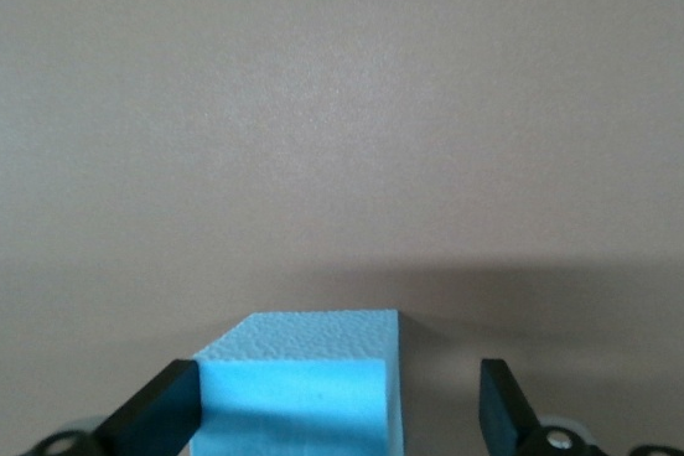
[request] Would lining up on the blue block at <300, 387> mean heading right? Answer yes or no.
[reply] no
